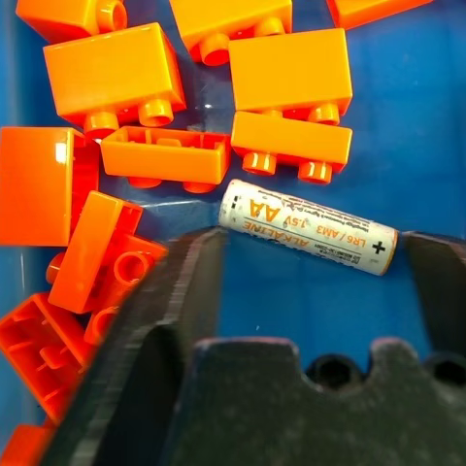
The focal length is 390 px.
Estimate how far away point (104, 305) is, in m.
0.094
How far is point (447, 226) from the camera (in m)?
0.107
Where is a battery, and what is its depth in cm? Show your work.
Location: (294, 222)
Edges: (222, 200), (393, 254)
Size in the image = √((393 − 222)² + (254 − 200)²) = 179 px
Real size ≈ 4.5 cm
Distance = focal length × real size ÷ size in the image = 390 × 4.5 ÷ 179 = 9.8 cm
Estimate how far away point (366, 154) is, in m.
0.108
